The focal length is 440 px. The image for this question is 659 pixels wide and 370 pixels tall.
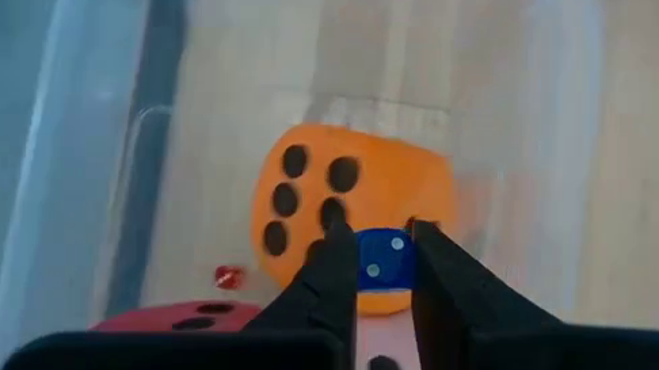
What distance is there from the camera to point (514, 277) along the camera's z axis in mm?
277

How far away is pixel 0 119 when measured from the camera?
131.2 centimetres

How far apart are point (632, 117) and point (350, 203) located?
0.662 ft

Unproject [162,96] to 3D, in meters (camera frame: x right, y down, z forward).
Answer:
(-0.121, -0.064, 0.314)

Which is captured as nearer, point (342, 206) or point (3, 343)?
point (342, 206)

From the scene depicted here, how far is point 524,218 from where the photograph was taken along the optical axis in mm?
278

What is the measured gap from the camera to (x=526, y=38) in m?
0.283

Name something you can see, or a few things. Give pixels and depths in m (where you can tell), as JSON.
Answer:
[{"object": "small blue die", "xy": [380, 256], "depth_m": 0.095}, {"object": "tub", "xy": [80, 80]}]

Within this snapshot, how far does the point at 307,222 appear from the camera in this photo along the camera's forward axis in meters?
0.209

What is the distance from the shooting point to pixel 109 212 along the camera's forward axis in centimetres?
31.6

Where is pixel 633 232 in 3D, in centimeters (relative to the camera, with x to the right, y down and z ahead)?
(18.7, 2.9, 26.9)

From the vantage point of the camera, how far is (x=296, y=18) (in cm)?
30.5

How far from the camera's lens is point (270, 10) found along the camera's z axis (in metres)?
0.308

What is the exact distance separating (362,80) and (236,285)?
163mm

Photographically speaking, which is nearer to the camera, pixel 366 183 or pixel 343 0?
pixel 366 183

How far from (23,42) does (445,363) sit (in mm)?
1648

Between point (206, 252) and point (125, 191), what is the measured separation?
0.076 meters

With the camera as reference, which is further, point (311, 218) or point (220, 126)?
point (220, 126)
